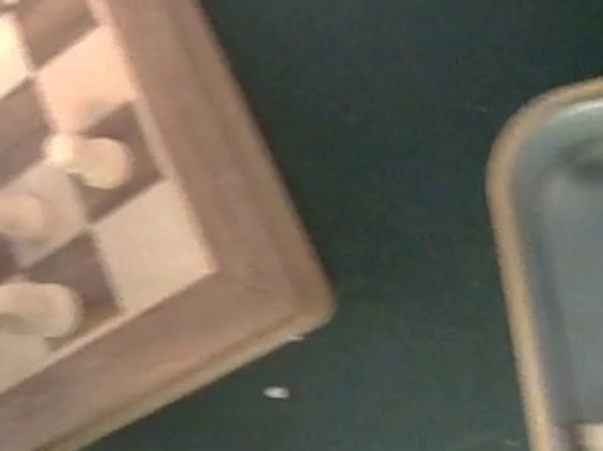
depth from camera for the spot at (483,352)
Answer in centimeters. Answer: 25.5 cm.
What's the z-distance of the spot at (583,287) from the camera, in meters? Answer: 0.243 m.
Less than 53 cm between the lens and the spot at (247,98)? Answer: Yes.
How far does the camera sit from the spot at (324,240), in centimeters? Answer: 27.6 cm.
